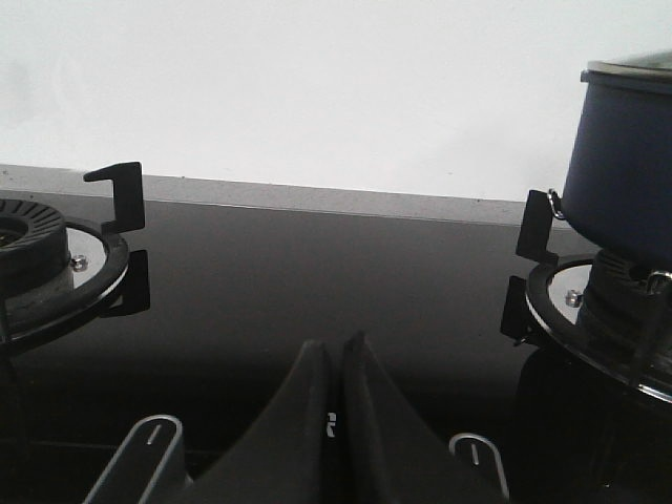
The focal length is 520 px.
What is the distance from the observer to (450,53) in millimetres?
509

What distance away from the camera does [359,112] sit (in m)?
0.533

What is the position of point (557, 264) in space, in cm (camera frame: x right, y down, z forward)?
(15.7, 2.3, 37.0)

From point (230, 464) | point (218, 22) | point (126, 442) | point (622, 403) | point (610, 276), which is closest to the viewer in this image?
point (230, 464)

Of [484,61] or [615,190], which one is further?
[484,61]

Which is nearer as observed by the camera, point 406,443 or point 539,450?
point 406,443

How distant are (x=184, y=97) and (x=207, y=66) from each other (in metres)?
0.040

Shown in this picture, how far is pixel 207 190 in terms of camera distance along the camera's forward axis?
53.1 cm

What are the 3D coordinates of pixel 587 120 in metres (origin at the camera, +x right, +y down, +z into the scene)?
(0.136, -0.060, 0.284)

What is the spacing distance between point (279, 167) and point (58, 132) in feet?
0.770

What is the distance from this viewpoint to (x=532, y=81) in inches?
20.34

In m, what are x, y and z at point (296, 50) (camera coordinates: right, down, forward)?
(-0.039, -0.178, 0.513)

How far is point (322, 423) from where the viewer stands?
0.080 m

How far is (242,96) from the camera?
53.0cm

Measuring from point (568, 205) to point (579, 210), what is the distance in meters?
0.014

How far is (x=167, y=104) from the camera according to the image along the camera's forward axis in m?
0.535

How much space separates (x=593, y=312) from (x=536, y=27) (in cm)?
31.2

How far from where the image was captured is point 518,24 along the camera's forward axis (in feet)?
1.637

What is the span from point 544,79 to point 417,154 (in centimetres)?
14.2

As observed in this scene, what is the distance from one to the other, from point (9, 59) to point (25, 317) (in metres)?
0.366

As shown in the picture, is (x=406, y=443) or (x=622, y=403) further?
(x=622, y=403)

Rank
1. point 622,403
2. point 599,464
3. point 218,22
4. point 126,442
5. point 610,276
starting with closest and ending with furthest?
1. point 126,442
2. point 599,464
3. point 622,403
4. point 610,276
5. point 218,22

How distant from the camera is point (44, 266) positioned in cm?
30.4
